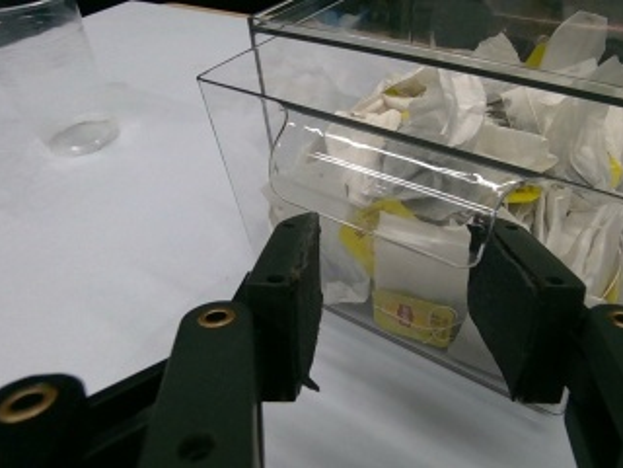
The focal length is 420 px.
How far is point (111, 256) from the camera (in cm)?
22.4
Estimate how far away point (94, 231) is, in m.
0.238
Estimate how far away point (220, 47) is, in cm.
42.5
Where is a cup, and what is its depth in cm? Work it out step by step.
Position in the image: (45, 78)
Opposite edges: (4, 91), (84, 31)
Size in the image = √((84 - 4)² + (91 - 31)²) = 100 px
Actual size ≈ 5.9 cm
Distance from the camera = focal length · actual size / size in the image = 420 · 5.9 / 100 = 24.8 cm
